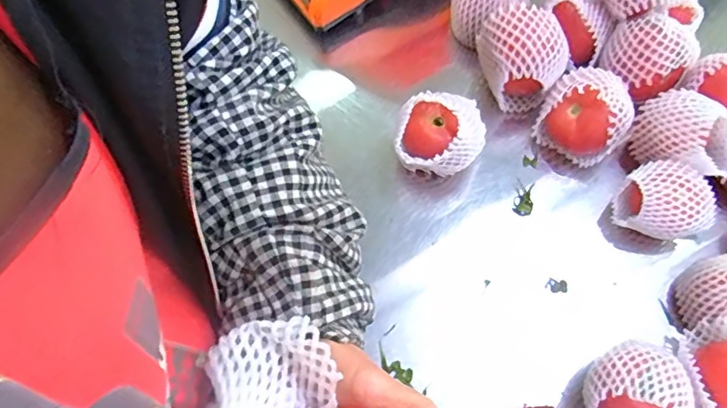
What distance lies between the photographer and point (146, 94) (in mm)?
193

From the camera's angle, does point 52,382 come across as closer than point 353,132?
Yes

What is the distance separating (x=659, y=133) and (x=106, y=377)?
1.511 feet

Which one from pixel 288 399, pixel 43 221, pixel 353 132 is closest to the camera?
pixel 43 221

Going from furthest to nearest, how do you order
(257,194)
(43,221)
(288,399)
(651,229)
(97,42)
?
(651,229) > (257,194) > (288,399) > (97,42) > (43,221)

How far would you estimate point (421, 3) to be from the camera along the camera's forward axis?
0.633 meters

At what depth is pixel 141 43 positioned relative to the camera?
18.6 centimetres

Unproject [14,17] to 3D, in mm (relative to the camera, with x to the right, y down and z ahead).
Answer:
(-93, -50, 159)

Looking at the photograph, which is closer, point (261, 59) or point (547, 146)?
point (261, 59)

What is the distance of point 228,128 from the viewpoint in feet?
1.023

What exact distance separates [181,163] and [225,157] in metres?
0.099

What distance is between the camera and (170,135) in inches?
8.14

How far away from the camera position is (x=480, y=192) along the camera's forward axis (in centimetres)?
52.3

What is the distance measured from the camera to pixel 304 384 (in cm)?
28.8

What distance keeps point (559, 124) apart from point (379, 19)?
9.66 inches

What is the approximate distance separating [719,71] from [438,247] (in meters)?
0.314

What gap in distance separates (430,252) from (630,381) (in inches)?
7.90

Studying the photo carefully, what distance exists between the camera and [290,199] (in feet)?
1.036

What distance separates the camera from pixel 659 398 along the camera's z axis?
354 mm

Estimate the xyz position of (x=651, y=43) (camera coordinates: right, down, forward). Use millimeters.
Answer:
(271, -151, 493)

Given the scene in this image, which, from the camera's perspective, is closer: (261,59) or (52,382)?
(52,382)

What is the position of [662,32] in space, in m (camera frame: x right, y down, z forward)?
(0.276, -0.159, 0.483)

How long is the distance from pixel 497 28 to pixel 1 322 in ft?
1.521
